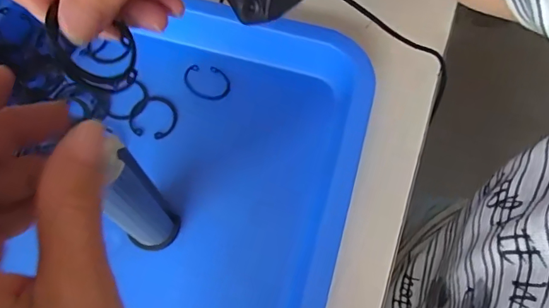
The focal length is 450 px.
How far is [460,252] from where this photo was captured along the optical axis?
0.302m

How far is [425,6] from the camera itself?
0.367 meters

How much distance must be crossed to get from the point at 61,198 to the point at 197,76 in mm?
230

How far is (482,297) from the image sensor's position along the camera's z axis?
0.866ft

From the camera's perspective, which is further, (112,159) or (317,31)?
(317,31)

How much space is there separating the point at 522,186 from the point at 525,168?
1.1cm

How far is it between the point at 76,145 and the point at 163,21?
74 millimetres

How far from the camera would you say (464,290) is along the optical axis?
287 mm

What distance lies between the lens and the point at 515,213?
263 millimetres

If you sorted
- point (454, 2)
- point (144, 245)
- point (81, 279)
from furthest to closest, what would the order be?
point (454, 2)
point (144, 245)
point (81, 279)

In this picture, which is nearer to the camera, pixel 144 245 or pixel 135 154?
pixel 144 245

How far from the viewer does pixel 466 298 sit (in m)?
0.281

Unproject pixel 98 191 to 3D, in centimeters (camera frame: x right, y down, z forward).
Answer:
(-5.6, 1.2, 14.1)

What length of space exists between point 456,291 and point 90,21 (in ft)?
0.875

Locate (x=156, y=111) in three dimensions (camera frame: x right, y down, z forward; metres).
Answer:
(-0.092, -0.033, 0.349)

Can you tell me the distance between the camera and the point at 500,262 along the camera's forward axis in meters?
0.257

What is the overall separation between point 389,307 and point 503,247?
154 mm

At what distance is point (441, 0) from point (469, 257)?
205 mm

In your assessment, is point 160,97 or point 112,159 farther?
point 160,97

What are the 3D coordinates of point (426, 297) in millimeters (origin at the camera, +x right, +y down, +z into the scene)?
(118, 112, 355)

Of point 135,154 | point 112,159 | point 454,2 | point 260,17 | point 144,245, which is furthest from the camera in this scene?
point 454,2

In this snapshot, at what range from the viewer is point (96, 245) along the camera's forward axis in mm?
133

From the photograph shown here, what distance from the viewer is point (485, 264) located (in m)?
0.269
